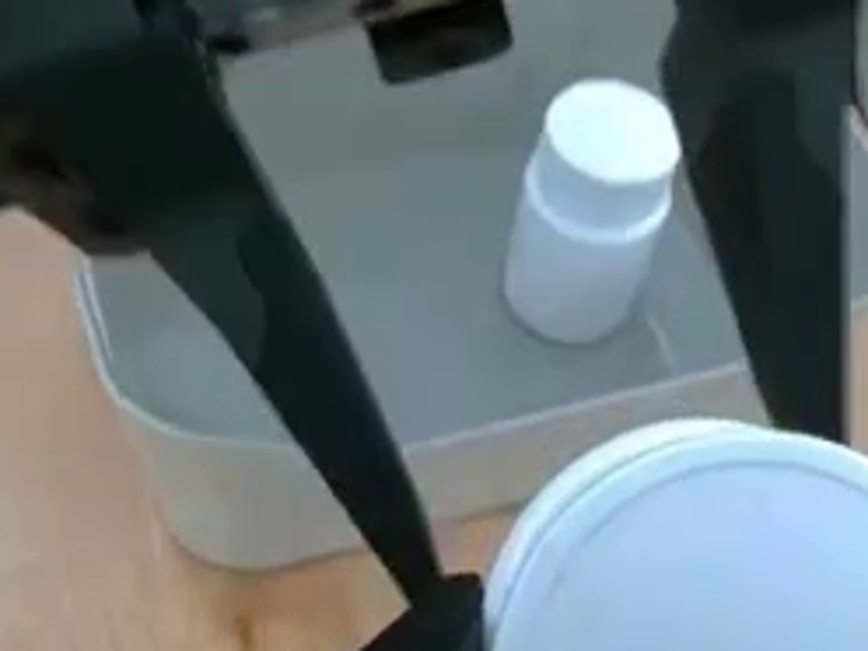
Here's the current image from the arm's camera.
[request] Nearer to camera: the bottle at column 607, row 159, or the white cap at column 747, row 621?
A. the white cap
B. the bottle
[reply] A
[request] Could you tell me whether the bottle at column 607, row 159 would fit into a gap 1 inch wide?
A. No
B. Yes
[reply] A
[request] Any idea how far the white cap at column 747, row 621 is from the bottle at column 607, row 159?
A. 36 inches
B. 22 inches
C. 9 inches
D. 14 inches
[reply] C
